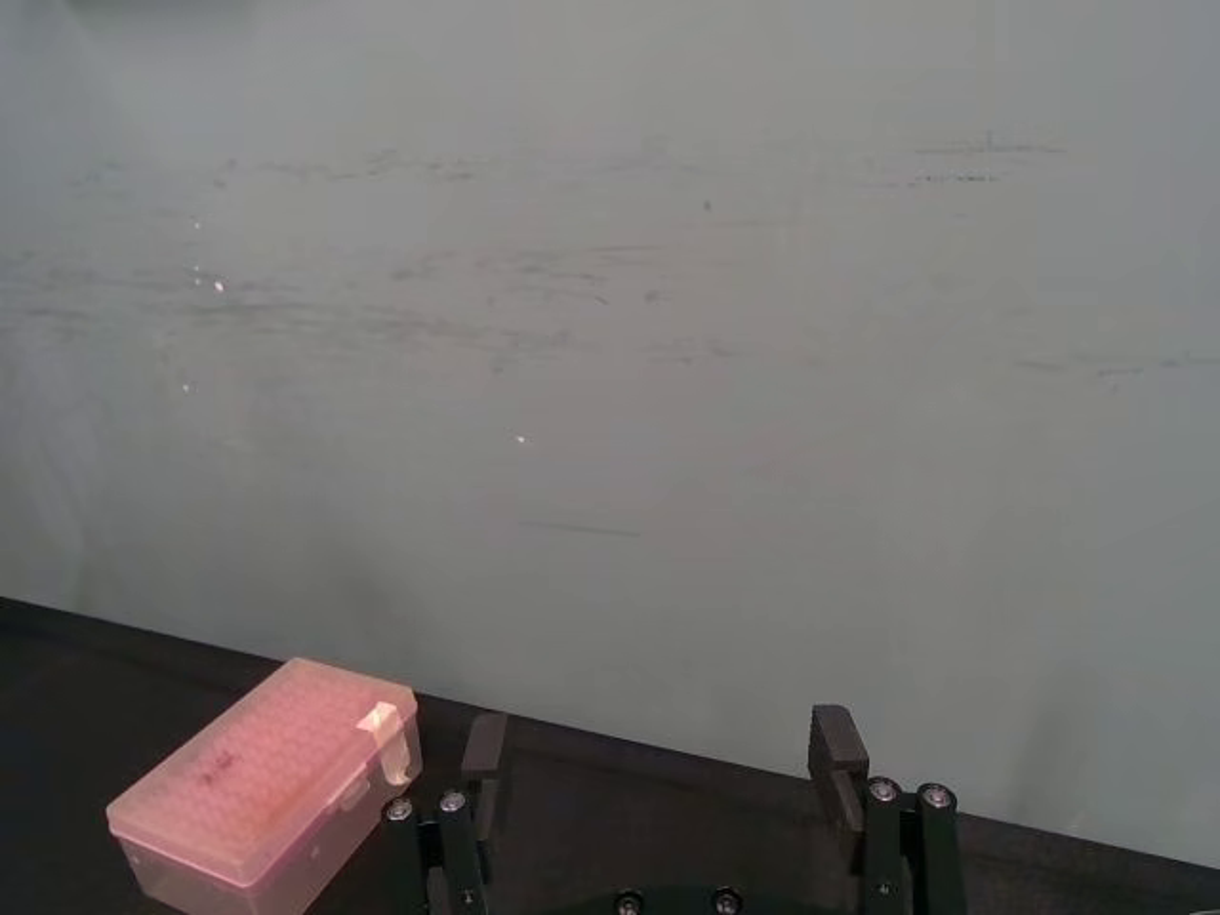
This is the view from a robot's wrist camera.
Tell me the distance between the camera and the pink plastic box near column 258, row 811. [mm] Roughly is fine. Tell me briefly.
That's 324 mm.
